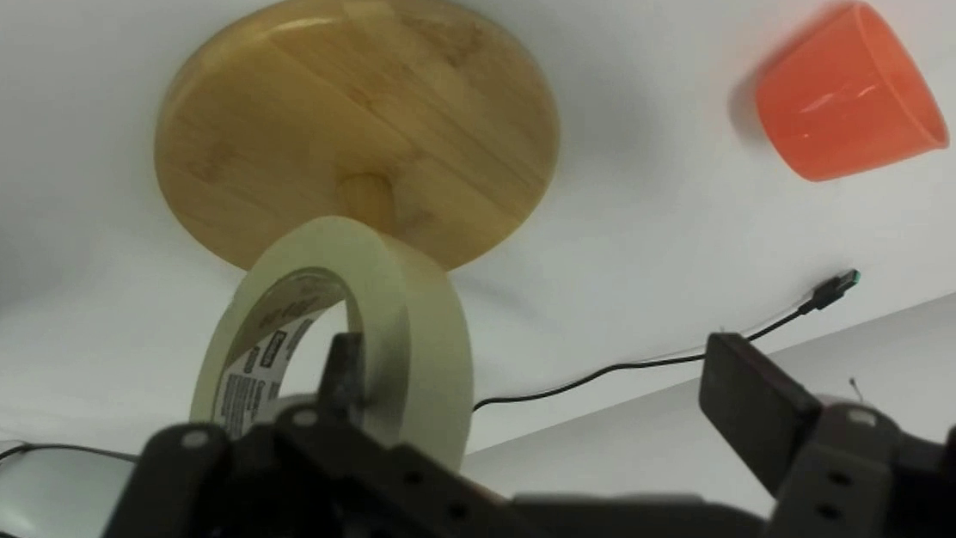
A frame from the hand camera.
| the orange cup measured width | 6.2 centimeters |
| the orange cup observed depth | 22.2 centimeters |
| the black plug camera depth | 42.9 centimeters |
